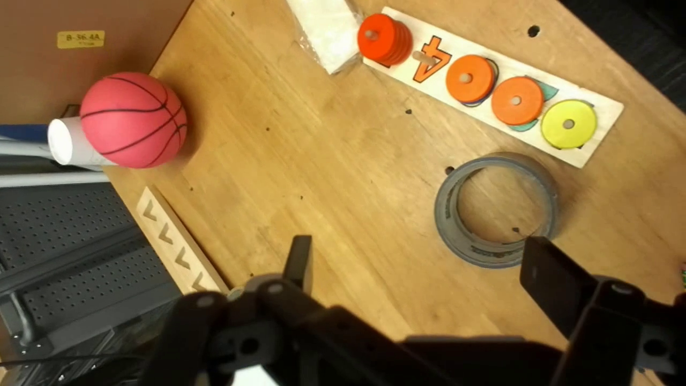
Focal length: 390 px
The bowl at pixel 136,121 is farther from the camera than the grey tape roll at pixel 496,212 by 10 cm.
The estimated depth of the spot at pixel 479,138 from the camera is 35 cm.
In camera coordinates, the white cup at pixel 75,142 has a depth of 49 cm.
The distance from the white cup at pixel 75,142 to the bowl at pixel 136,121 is 11 cm.
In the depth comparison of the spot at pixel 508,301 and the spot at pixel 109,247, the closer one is the spot at pixel 508,301.
